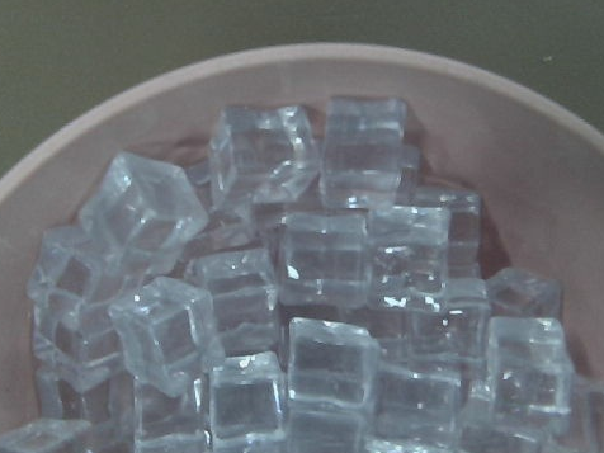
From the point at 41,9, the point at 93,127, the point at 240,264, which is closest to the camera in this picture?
the point at 93,127

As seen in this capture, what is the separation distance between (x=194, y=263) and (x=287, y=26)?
11.1cm

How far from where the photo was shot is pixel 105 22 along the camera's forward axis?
0.733 ft

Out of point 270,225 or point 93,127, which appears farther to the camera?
point 270,225

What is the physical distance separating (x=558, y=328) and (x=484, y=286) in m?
0.023

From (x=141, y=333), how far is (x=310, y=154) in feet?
0.218

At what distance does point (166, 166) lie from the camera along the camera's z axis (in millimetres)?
151

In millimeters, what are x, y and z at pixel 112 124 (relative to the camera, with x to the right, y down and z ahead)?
(-42, -22, 129)

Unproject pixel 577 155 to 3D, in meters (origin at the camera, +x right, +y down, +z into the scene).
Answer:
(0.064, -0.017, 0.139)

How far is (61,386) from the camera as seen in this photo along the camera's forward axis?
16.6 centimetres

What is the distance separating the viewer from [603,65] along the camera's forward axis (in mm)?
238

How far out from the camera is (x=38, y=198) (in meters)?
0.134

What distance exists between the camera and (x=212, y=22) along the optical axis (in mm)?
227

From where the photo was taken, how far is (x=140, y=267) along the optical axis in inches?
6.00

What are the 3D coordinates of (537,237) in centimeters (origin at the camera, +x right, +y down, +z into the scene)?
(7.0, 0.3, 17.7)

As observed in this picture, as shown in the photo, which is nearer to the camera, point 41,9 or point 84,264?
point 84,264

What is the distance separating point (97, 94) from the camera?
22.2cm

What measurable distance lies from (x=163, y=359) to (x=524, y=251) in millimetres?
114

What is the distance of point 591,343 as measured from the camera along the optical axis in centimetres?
17.9

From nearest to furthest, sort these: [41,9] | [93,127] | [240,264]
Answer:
1. [93,127]
2. [240,264]
3. [41,9]

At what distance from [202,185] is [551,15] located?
166mm

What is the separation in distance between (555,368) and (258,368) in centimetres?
8.0

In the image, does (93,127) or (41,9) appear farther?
(41,9)
